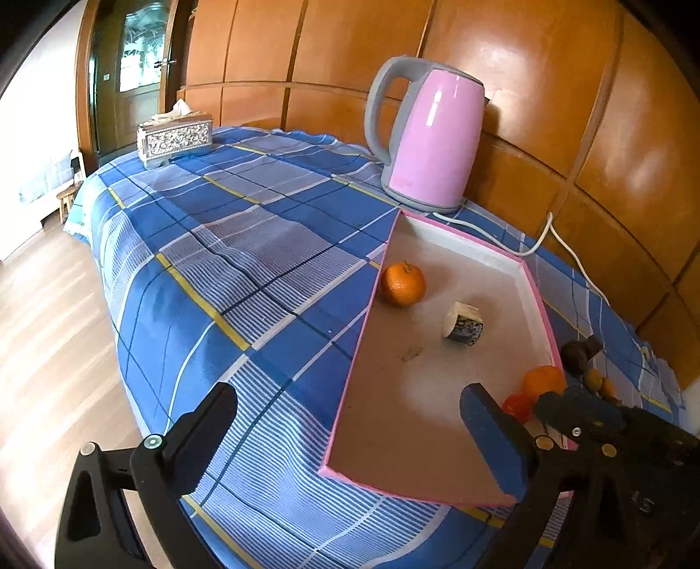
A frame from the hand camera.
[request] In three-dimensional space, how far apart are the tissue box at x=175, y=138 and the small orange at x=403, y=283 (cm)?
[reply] approximately 54.6 centimeters
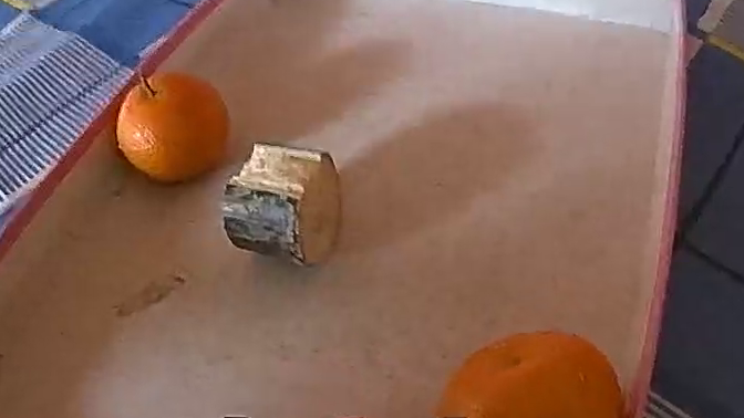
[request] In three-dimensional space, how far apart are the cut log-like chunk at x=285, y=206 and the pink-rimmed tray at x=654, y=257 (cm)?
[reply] approximately 9.8 centimeters
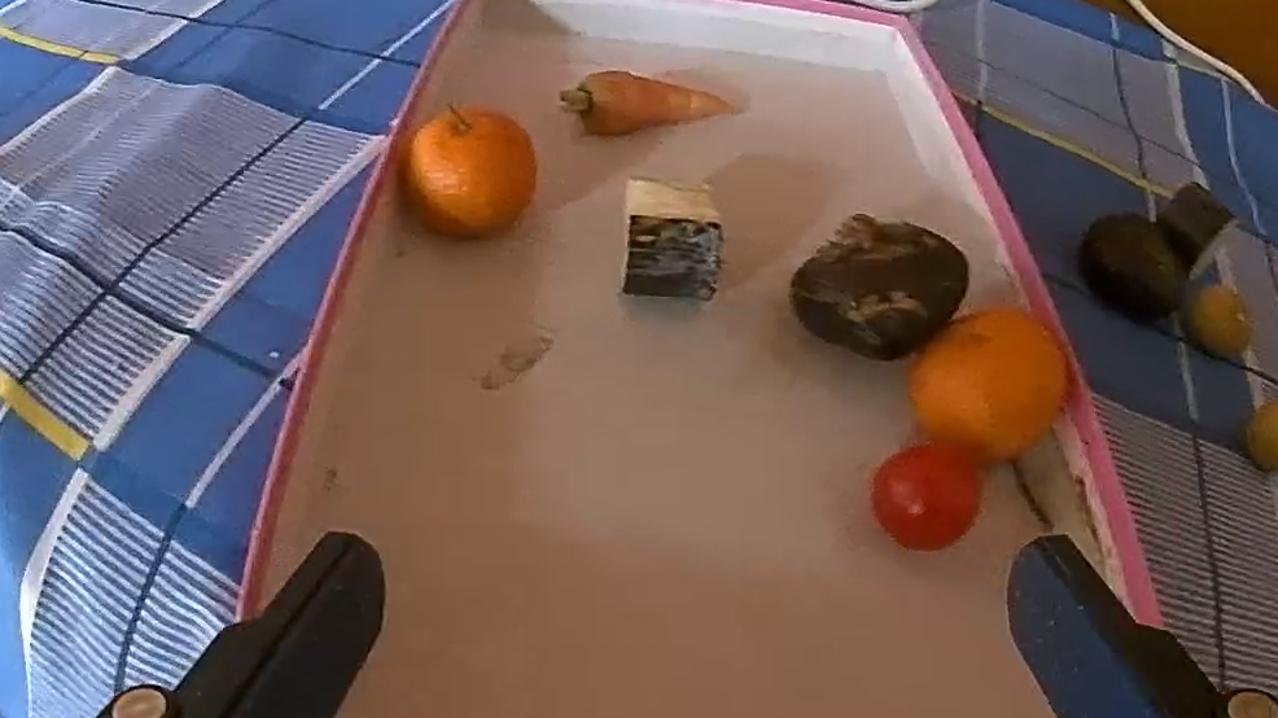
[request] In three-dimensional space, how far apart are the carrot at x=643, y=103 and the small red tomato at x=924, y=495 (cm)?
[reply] approximately 16.7 centimeters
